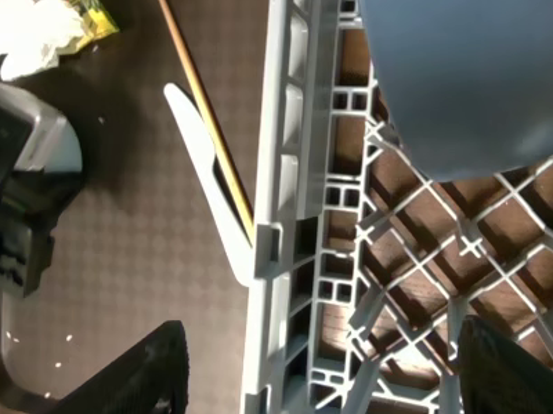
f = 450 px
The camera depth at the spot at pixel (x=397, y=64) is 0.10m.
Of the spot at pixel (x=304, y=347) and the spot at pixel (x=132, y=141), the lower depth value goes to the spot at pixel (x=304, y=347).
From the viewpoint of this photo, the spot at pixel (x=530, y=268) is 0.28m away.
The estimated depth of the spot at pixel (x=239, y=47) from the camera is 0.34m.
The depth of the spot at pixel (x=329, y=217) is 0.33m.
